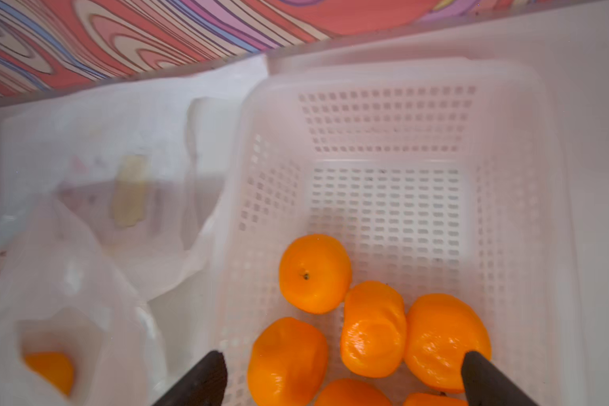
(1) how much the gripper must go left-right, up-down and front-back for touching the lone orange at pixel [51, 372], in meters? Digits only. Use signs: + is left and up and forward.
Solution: (0.357, -0.217, 0.144)
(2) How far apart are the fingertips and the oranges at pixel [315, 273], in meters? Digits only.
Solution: 0.161
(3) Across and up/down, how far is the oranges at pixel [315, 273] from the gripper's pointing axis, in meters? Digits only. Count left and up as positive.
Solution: (0.027, -0.072)
